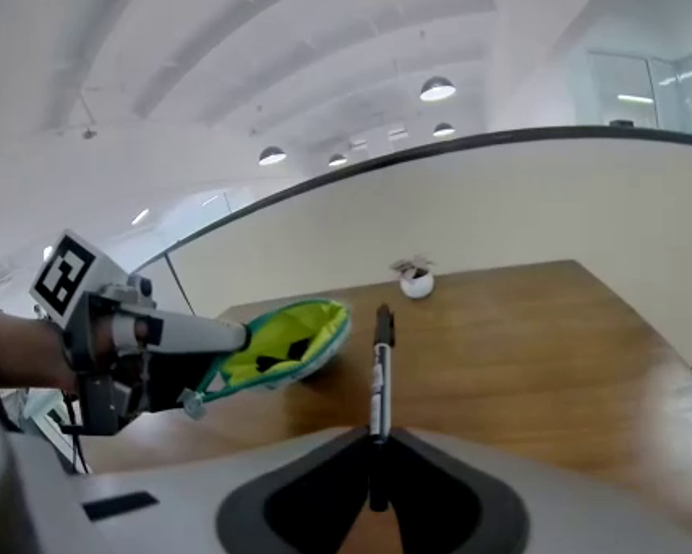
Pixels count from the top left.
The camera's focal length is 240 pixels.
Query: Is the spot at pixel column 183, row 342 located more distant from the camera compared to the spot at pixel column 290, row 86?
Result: no
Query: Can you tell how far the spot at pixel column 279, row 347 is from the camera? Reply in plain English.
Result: About 20.9 cm.
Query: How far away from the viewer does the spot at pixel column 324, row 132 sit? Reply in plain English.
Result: Maybe 440.5 cm.
